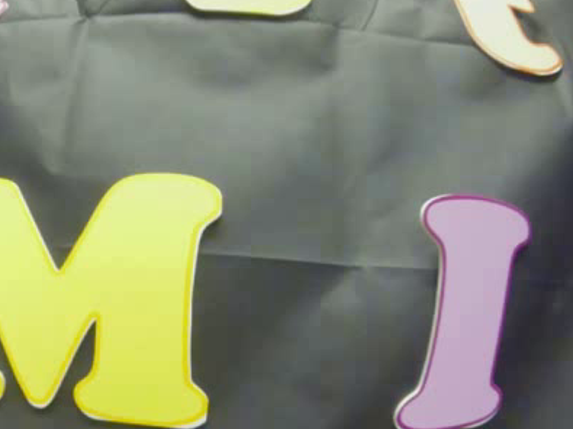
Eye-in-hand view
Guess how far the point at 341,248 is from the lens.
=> 52.7 centimetres
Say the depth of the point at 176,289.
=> 47.6 centimetres
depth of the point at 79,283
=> 45.6 centimetres
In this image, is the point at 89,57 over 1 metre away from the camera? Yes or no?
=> No
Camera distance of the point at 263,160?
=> 55.4 centimetres
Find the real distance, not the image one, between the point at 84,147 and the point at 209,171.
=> 15.0 centimetres
